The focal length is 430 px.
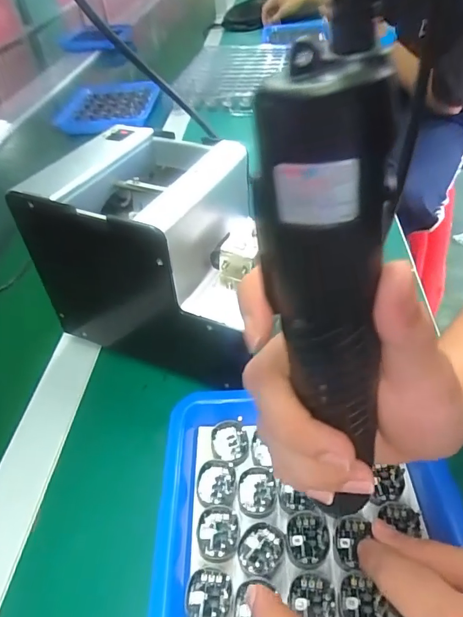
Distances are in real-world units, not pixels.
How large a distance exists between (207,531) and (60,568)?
0.107m

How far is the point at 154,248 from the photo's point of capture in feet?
0.867

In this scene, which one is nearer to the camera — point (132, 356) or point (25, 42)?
point (132, 356)

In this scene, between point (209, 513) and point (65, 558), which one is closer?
point (209, 513)

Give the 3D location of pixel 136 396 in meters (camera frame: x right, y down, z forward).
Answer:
(-0.078, 0.072, 0.363)

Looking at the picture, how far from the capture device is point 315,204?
0.114 metres

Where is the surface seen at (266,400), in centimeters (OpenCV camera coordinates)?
(1.4, 3.6, 17.3)

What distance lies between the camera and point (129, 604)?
0.275 m

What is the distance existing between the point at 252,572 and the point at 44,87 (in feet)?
5.536

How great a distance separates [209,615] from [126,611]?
0.077m

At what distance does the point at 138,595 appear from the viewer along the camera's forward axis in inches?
10.95

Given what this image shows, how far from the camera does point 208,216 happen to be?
0.316m

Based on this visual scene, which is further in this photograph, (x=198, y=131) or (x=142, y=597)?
(x=198, y=131)

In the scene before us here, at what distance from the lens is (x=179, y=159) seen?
0.362m

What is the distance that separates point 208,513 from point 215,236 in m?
0.191

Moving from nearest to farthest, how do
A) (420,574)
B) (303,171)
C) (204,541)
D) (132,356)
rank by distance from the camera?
1. (303,171)
2. (420,574)
3. (204,541)
4. (132,356)

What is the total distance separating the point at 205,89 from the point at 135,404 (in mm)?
718

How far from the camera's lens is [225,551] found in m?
0.249

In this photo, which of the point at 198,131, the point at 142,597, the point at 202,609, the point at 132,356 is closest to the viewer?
the point at 202,609

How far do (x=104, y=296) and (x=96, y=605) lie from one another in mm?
225

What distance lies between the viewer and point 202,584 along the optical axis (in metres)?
0.236

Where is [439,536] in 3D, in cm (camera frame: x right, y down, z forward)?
(11.6, 12.8, 24.0)

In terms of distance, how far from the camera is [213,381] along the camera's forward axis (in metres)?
0.336
